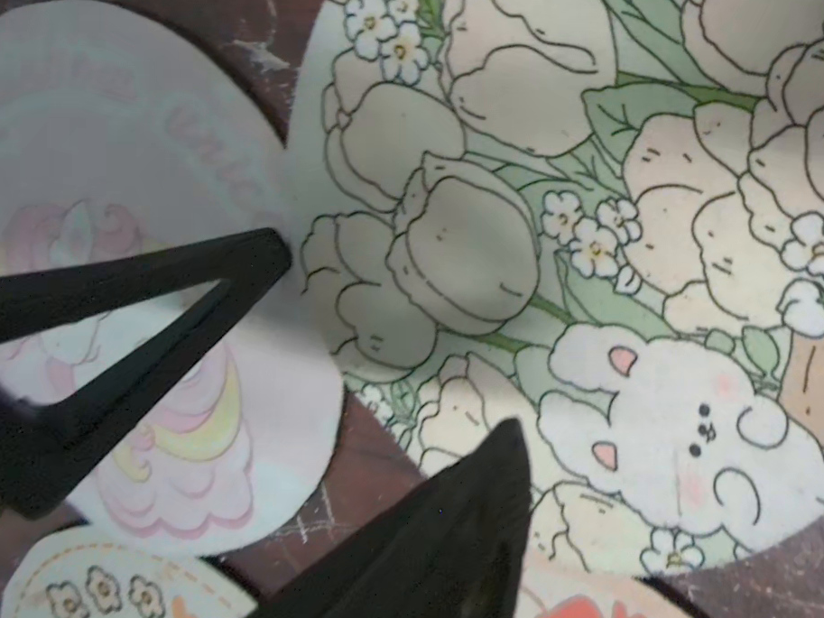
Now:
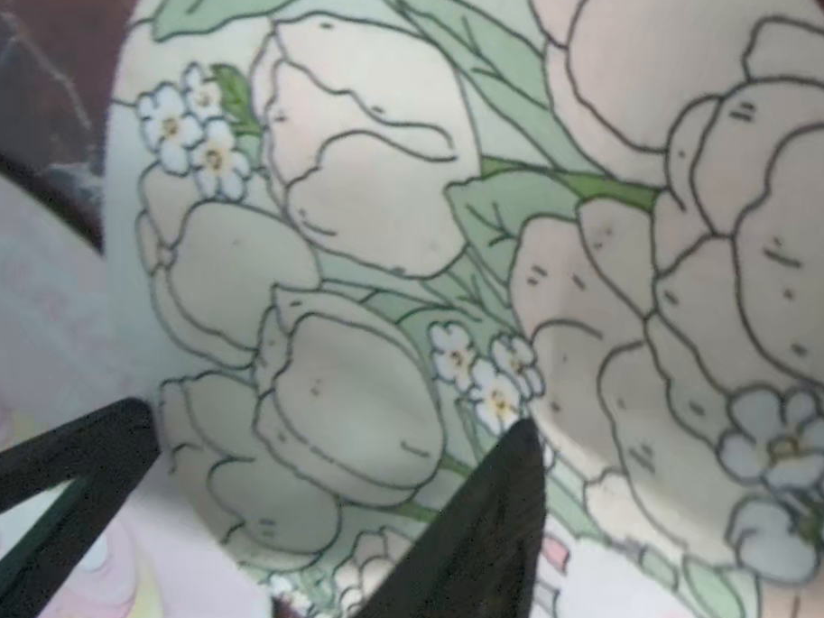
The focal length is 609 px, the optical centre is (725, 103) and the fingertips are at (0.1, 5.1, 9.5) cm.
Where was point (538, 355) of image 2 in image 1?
[640, 210]
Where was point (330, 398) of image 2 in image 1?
[450, 244]
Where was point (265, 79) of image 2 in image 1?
out of view
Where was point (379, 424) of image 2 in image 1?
[484, 268]
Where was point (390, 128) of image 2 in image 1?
[547, 46]
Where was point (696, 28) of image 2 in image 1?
[795, 4]
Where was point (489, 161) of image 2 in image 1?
[624, 75]
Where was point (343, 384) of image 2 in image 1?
[462, 234]
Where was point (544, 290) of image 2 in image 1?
[656, 164]
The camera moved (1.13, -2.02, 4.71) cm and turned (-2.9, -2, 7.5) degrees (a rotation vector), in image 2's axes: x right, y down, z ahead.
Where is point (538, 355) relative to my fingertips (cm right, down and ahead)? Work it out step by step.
Same point in image 1: (640, 210)
Lens distortion: small
Without the rotation = (640, 210) rotated by (2.9, 2, -7.5) degrees = (675, 187)
Parallax in y = 187 - 355 = -168 px
Pixels from centre = 187 - 103 = 84 px
Depth = (focal length * move down - pixels from centre * move ahead) / parallax = (609 * (-2.02) - 84 * 4.71) / (-168) = (-1230.18 - 395.64) / (-168) = -1625.82 / (-168) = 9.7 cm
Right of the camera ≈ -3.0 cm
Down from the camera ≈ 3.7 cm
Offset = (right, down, depth) - fingertips = (-3.0, 3.7, 9.7) - (0.1, 5.1, 9.5) = (-3.1, -1.4, 0.2) cm
If I closed now, would that point be between the fingertips? maybe
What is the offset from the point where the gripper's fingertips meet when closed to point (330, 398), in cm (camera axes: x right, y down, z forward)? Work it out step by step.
Same point in image 1: (450, 244)
Lens distortion: small
Without the rotation = (450, 244) rotated by (2.9, 2, -7.5) degrees = (496, 242)
Parallax in x = 496 - 330 = 166 px
Pixels from centre = 496 - 725 = -229 px
Depth = (focal length * move right - pixels from centre * move ahead) / parallax = (609 * 1.13 - (-229) * 4.71) / 166 = (688.17 - (-1078.59)) / 166 = 1766.76 / 166 = 10.6 cm
Right of the camera ≈ -6.8 cm
Down from the camera ≈ 4.9 cm
Offset = (right, down, depth) - fingertips = (-6.8, 4.9, 10.6) - (0.1, 5.1, 9.5) = (-6.9, -0.2, 1.1) cm
If I closed now, would that point be between the fingertips? no
